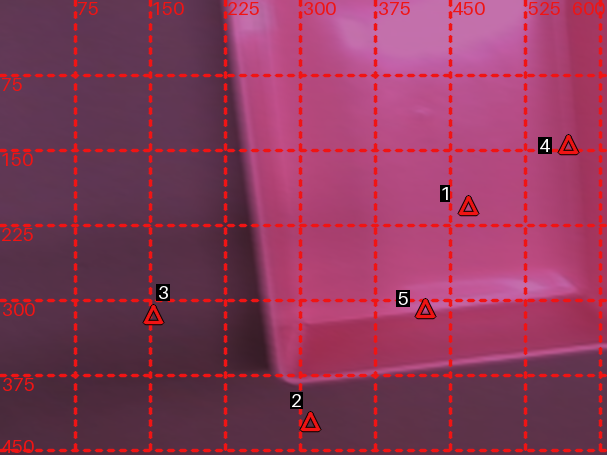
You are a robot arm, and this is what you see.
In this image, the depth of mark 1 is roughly 626 mm.
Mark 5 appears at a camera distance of 642 mm.
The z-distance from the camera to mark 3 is 654 mm.
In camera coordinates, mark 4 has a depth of 612 mm.
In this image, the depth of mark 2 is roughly 662 mm.
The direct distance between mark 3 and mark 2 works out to 147 mm.
